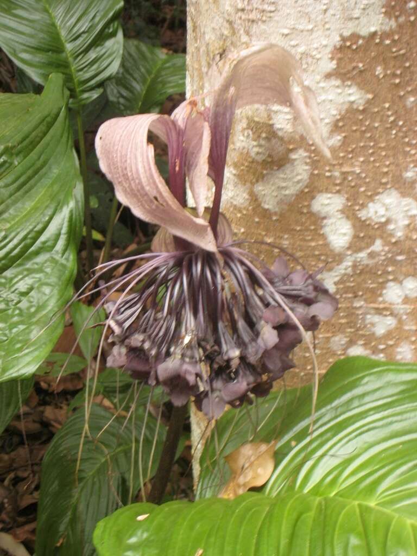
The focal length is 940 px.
1. how wide the bell-shaped purple floret at (179, 379) is?
roughly 2.5 centimetres
2. Verify: width of the purple flower cluster > 24 centimetres? Yes or no?
no
3. How far into the scene is the bell-shaped purple floret at (179, 379), counting from the camera?
roughly 55.9 centimetres
4. Determine whether the brown stem in background at (168, 454) or the purple flower cluster is closer to the camera.
the purple flower cluster
5. What's the straight distance from the purple flower cluster at (215, 324) over to the brown stem in background at (168, 454)?
roughly 15.3 centimetres
